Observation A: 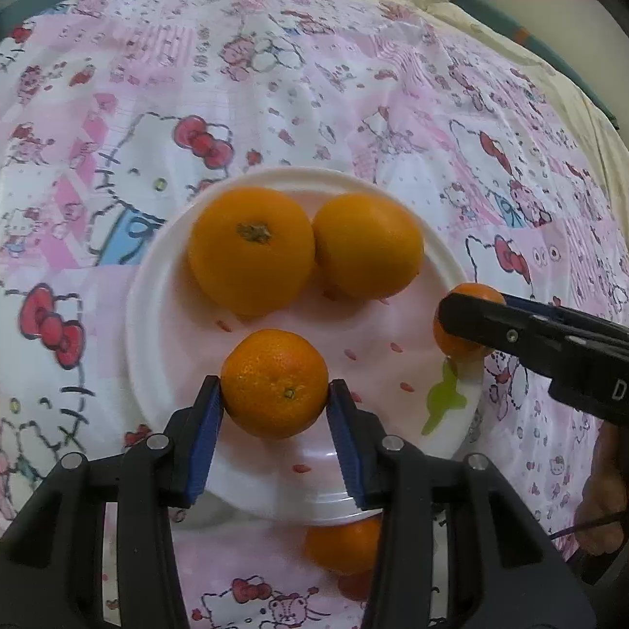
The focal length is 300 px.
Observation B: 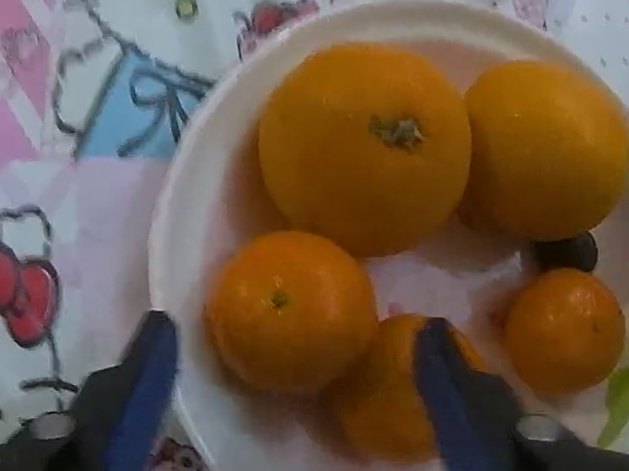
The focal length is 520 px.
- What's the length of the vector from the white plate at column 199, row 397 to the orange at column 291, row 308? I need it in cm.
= 3.6
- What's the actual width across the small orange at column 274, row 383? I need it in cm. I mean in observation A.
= 4.2
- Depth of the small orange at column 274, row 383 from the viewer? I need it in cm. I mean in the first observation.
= 10.5
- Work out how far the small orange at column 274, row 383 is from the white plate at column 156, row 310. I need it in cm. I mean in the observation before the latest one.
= 6.9
